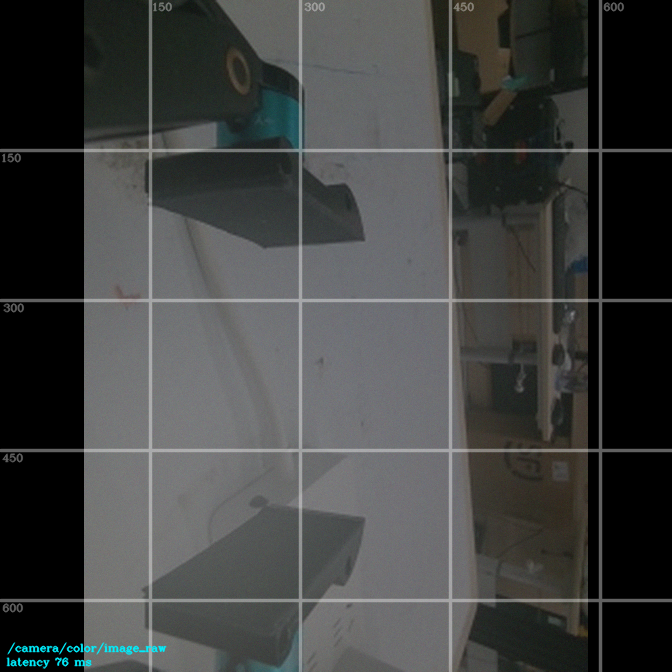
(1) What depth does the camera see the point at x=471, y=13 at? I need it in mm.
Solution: 2050
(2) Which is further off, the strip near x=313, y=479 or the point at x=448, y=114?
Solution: point at x=448, y=114
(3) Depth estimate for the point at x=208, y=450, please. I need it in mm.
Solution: 214
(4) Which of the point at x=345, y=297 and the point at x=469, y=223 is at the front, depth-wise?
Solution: point at x=345, y=297
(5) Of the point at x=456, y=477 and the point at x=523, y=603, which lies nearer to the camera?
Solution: point at x=456, y=477
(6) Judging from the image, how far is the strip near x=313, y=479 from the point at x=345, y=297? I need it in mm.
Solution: 127
